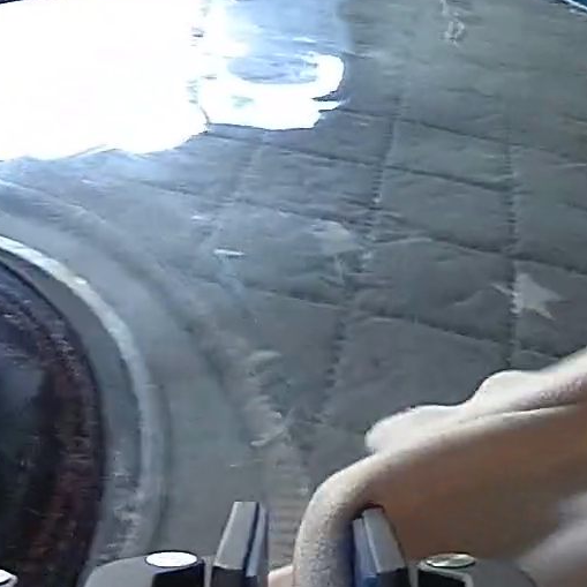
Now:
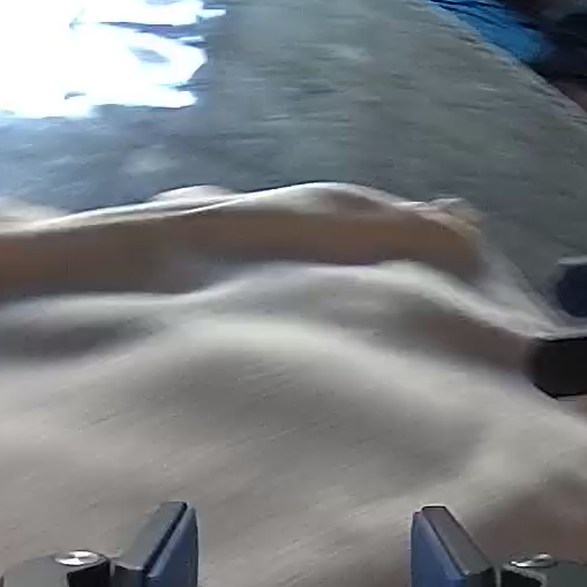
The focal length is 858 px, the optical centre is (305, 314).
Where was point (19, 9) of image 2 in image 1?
[289, 120]
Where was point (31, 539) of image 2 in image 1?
out of view
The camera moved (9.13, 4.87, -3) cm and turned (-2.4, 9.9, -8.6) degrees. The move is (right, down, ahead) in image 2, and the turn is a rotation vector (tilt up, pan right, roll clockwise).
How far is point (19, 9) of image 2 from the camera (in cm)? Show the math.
Match in image 1: (289, 120)
Lens distortion: too large to triangulate
Estimated depth ≈ 41.4 cm
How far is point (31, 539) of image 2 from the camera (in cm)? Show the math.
Match in image 1: out of view, so can't triangulate
Estimated depth ≈ 16.0 cm
